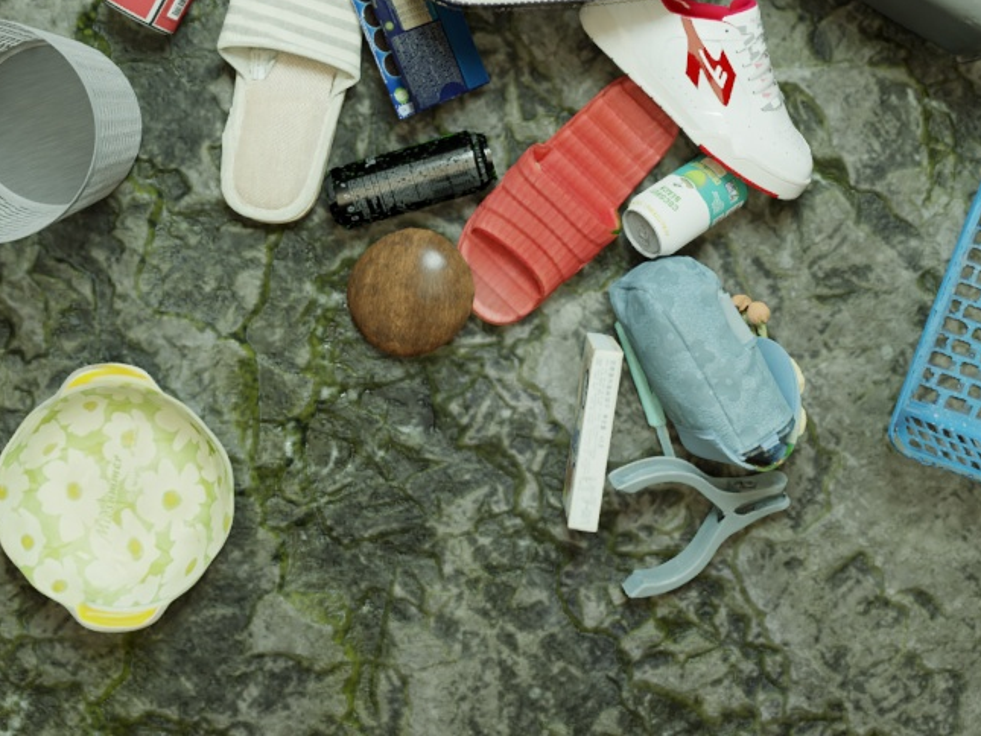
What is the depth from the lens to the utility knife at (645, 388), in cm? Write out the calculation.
Opposite edges: (621, 323), (670, 456)
Real size parallel to the image plane ~ 12.2 cm
Size in pixels = sqrt((670 - 621)**2 + (456 - 323)**2) = 142 px
Focal length ~ 1400 px
Depth = focal length * real size / size in pixels = 1400 * 12.2 / 142 = 120.3 cm
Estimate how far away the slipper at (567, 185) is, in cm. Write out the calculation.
Opposite edges: (474, 315), (670, 119)
Real size parallel to the image plane ~ 22.9 cm
Size in pixels = sqrt((670 - 474)**2 + (315 - 119)**2) = 277 px
Depth = focal length * real size / size in pixels = 1400 * 22.9 / 277 = 115.7 cm
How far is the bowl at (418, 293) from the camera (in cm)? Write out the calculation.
Opposite edges: (410, 228), (410, 357)
Real size parallel to the image plane ~ 10.6 cm
Size in pixels = 357 - 228 = 129 px
Depth = focal length * real size / size in pixels = 1400 * 10.6 / 129 = 115.0 cm
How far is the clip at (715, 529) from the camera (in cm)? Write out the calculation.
Opposite edges: (608, 481), (786, 481)
Real size parallel to the image plane ~ 15.2 cm
Size in pixels = 786 - 608 = 178 px
Depth = focal length * real size / size in pixels = 1400 * 15.2 / 178 = 119.6 cm
